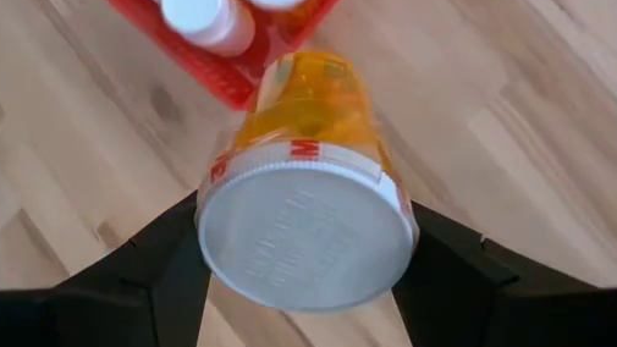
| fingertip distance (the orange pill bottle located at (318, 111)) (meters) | 0.031 |
